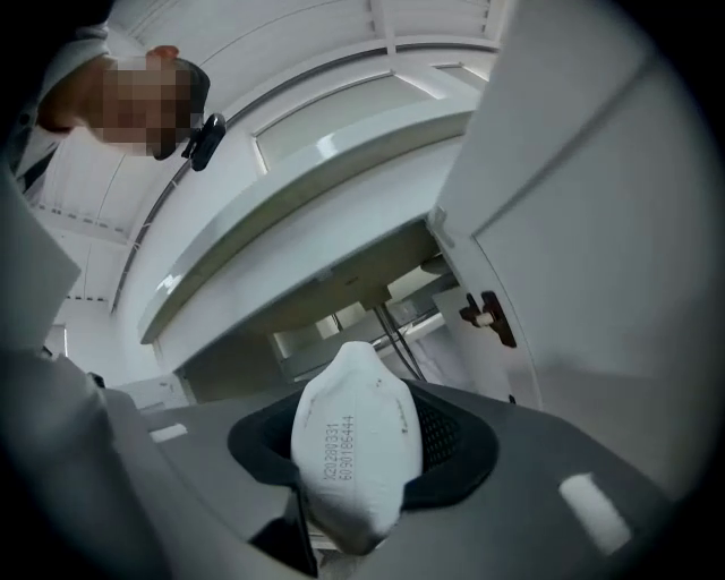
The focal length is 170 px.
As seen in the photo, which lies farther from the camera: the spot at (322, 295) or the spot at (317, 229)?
The spot at (322, 295)
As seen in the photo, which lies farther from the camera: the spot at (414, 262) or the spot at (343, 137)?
The spot at (414, 262)
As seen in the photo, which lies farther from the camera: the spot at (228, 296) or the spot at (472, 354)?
The spot at (472, 354)
